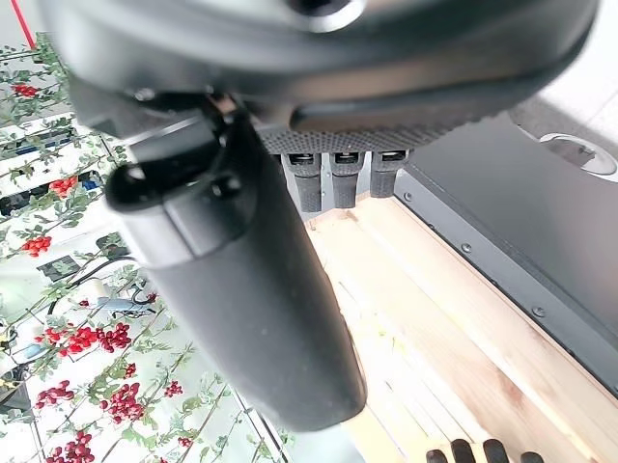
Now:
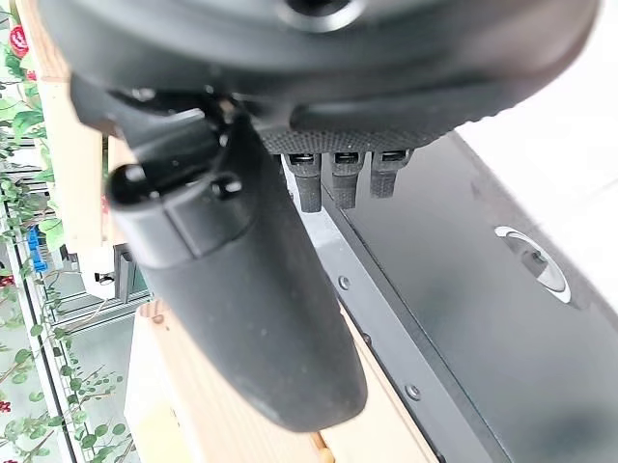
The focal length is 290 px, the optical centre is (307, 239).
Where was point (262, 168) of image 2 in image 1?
on the gripper
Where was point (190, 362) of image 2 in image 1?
[326, 245]
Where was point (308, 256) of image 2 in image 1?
on the gripper
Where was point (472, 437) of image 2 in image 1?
[509, 257]
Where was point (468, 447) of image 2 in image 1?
[506, 262]
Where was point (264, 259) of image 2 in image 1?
on the gripper
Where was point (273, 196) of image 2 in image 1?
on the gripper
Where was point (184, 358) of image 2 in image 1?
[323, 243]
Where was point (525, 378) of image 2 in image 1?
[558, 225]
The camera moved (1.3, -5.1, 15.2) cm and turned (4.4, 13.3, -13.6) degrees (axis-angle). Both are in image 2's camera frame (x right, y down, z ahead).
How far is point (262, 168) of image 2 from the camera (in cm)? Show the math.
Match in image 1: it moves with the camera, so can't triangulate
Depth ≈ 6.2 cm
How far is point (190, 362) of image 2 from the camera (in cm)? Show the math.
Match in image 1: (326, 245)
Lens distortion: small
With the camera's turn undone = (326, 245) rotated by (-4.4, -13.3, 13.6) degrees = (254, 264)
Disparity in y = 264 - 362 = -98 px
Pixels from centre = 264 - 239 = 25 px
Depth = (focal length × move down - pixels from centre × move ahead) / disparity = (290 × (-5.1) - 25 × 15.2) / (-98) = (-1479 - 380) / (-98) = -1859 / (-98) = 19.0 cm
